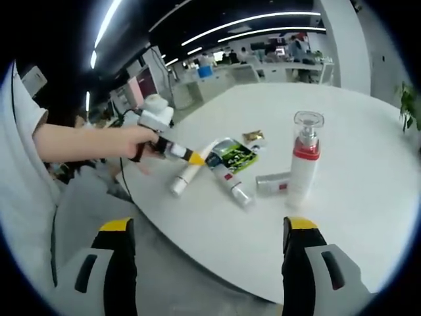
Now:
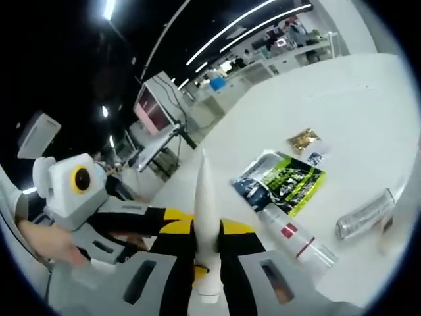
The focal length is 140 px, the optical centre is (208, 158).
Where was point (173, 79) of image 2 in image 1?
[164, 55]
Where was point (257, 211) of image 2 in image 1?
[212, 169]
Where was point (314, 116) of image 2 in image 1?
[268, 123]
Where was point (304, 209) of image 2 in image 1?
[240, 172]
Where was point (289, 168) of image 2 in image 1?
[238, 150]
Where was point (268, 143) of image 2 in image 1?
[230, 133]
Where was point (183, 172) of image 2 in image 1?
hidden
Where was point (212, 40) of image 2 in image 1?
[214, 30]
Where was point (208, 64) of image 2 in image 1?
[202, 50]
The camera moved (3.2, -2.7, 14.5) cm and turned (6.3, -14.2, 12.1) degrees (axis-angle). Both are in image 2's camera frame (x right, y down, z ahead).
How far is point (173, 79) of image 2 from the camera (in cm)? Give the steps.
In image 1: (164, 55)
Lens distortion: too large to triangulate
Depth by eye ≈ 460.7 cm
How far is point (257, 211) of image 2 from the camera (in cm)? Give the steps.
In image 1: (212, 169)
Lens distortion: too large to triangulate
Depth by eye ≈ 20.0 cm
